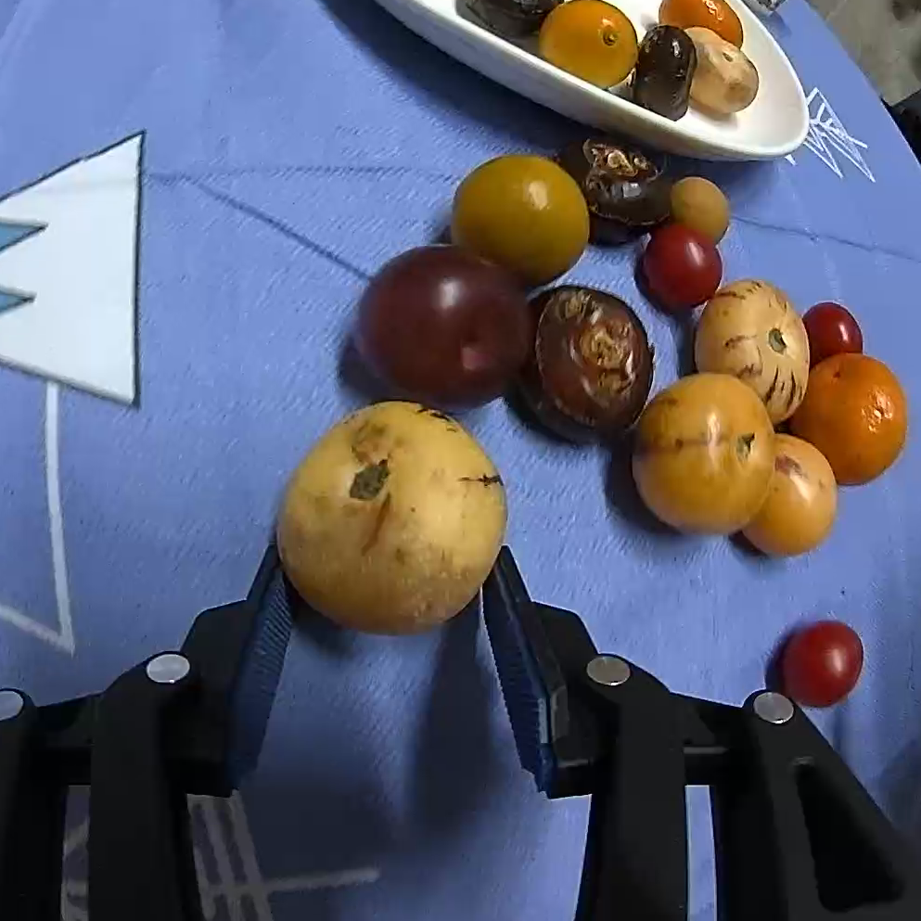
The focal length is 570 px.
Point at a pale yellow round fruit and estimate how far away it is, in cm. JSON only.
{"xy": [390, 529], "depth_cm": 9.8}
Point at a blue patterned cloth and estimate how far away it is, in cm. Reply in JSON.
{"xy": [29, 244], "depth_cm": 13.5}
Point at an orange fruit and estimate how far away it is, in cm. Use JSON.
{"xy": [585, 39], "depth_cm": 15.8}
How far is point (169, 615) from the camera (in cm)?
11.8
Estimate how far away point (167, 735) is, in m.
0.066
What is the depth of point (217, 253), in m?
0.146
